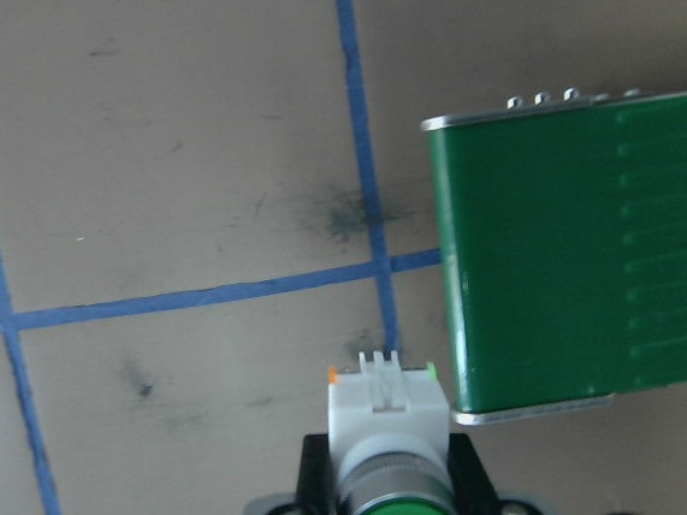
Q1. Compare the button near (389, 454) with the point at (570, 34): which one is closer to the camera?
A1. button near (389, 454)

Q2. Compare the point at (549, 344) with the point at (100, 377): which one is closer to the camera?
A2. point at (549, 344)

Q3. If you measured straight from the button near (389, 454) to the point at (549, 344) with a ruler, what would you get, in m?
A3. 0.186

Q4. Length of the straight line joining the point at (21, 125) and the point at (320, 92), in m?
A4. 0.183

